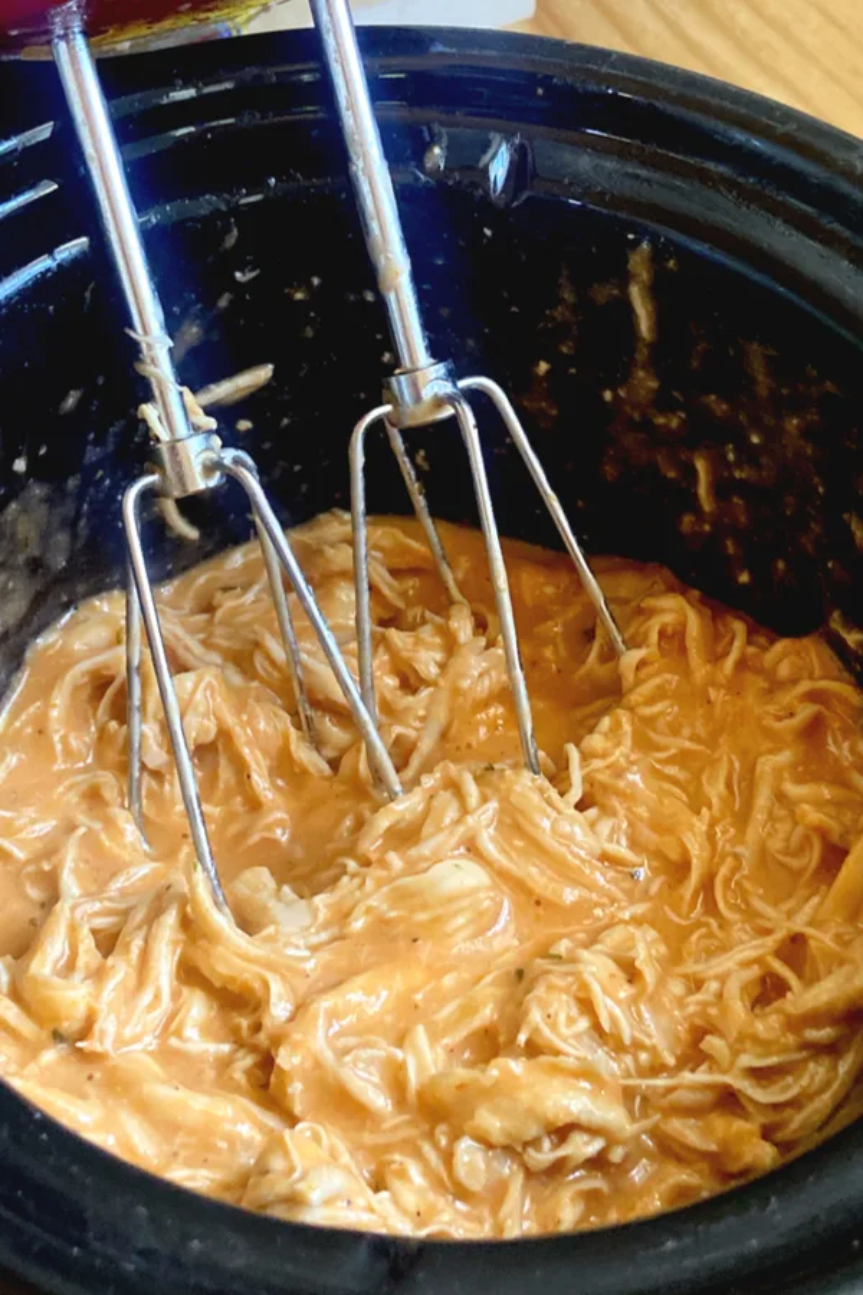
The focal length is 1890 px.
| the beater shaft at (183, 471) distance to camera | 300 millimeters |
